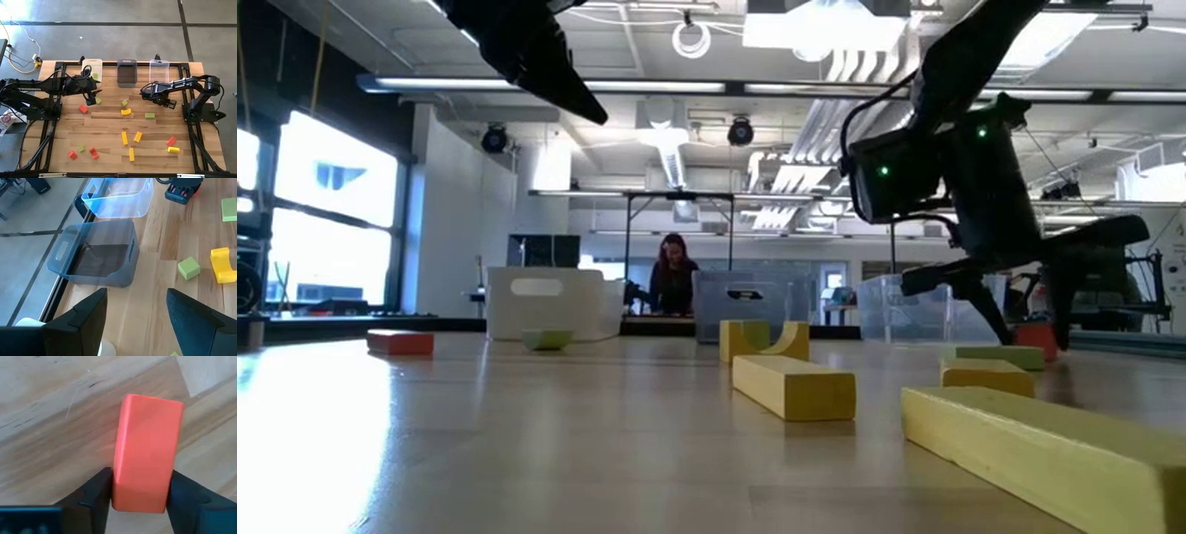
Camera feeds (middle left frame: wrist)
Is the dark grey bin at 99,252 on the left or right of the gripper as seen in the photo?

left

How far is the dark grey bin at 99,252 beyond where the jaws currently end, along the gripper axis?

34.2 centimeters

